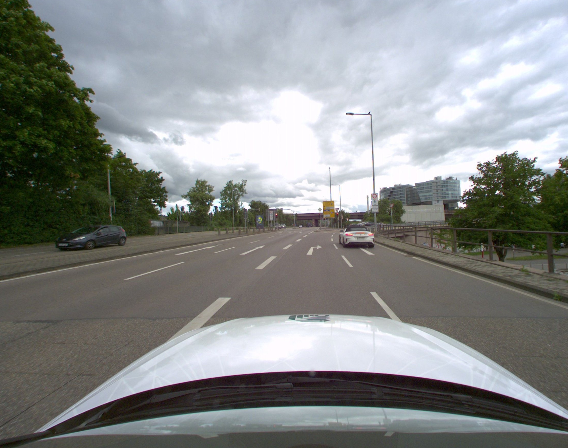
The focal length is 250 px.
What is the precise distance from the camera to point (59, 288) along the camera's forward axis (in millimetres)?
6495

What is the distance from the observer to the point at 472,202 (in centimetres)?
2702

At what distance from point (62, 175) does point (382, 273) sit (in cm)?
2538

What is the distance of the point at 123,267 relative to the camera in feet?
30.7

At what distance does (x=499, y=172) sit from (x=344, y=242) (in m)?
20.2

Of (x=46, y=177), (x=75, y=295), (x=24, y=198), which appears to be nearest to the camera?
(x=75, y=295)

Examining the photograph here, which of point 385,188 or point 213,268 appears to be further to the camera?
point 385,188

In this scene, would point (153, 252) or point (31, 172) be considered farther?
point (31, 172)

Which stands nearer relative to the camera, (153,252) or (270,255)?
(270,255)

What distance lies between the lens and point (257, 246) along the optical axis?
16740mm

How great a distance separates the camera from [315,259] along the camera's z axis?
1017 centimetres

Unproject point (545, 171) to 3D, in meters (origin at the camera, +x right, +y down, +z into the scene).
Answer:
(25.95, -5.13, 22.34)

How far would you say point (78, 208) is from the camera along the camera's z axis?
2232cm

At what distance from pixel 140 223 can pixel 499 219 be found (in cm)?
4071

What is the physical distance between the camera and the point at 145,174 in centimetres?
3270

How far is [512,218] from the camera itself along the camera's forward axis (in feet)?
81.9

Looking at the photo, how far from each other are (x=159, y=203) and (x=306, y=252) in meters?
28.3

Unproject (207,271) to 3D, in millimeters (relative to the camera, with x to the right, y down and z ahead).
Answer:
(-2395, 1494, 8205)

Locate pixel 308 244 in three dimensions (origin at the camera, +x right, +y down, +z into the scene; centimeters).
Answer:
(176, 142, 1747)

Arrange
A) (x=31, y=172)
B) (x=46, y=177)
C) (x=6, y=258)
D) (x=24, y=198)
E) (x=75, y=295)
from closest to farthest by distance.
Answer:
(x=75, y=295) < (x=6, y=258) < (x=24, y=198) < (x=31, y=172) < (x=46, y=177)

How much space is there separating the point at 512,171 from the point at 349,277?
1030 inches

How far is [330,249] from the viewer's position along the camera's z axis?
46.0 feet

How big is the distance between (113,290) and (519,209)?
30025 mm
